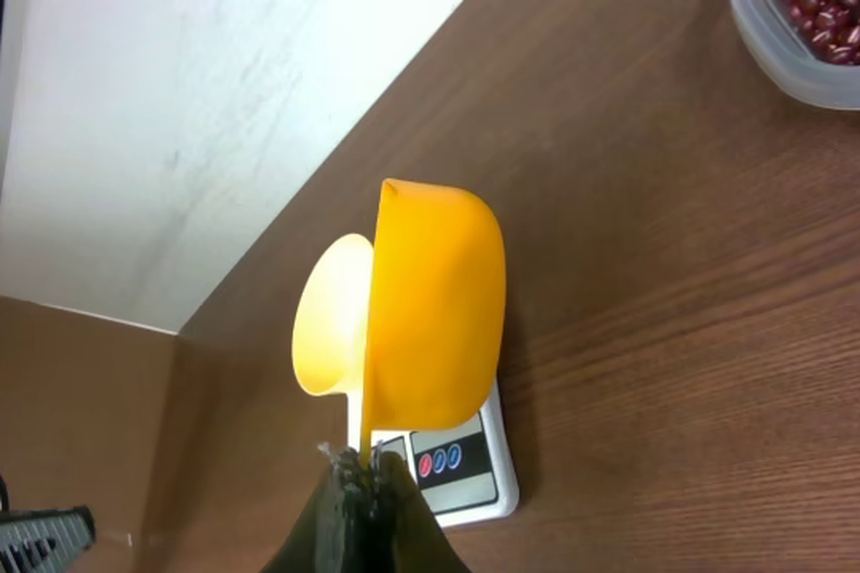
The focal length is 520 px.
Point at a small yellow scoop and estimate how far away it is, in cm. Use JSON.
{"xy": [398, 323], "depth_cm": 10.4}
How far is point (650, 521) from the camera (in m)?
0.237
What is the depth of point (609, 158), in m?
0.317
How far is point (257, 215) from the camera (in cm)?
81.2
